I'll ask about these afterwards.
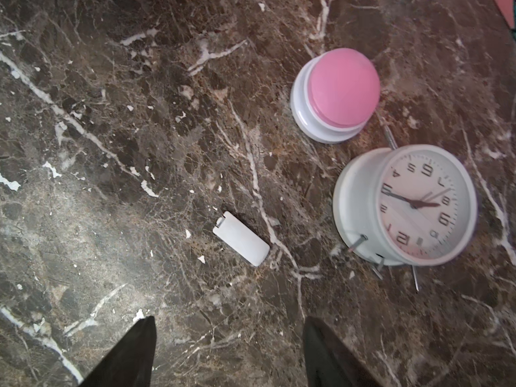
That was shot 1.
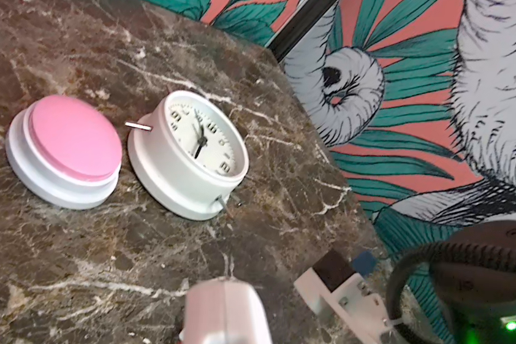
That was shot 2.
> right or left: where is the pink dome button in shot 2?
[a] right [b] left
b
